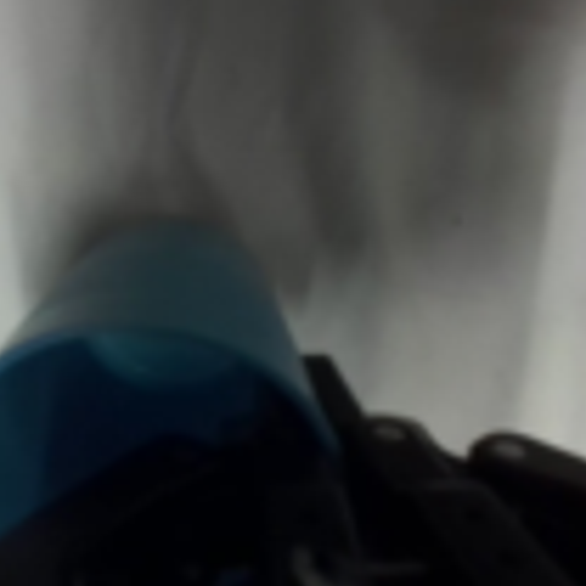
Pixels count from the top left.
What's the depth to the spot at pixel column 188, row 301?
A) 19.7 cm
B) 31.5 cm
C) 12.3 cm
C) 12.3 cm
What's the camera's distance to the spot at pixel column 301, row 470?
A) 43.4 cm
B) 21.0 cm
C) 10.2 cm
C) 10.2 cm
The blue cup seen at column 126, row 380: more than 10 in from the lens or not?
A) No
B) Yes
A) No
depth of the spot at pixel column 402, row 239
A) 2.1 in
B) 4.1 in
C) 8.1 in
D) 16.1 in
C) 8.1 in
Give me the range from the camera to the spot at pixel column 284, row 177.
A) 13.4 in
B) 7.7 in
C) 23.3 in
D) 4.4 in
B) 7.7 in
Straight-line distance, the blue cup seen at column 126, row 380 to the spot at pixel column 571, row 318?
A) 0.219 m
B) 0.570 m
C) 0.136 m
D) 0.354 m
C) 0.136 m
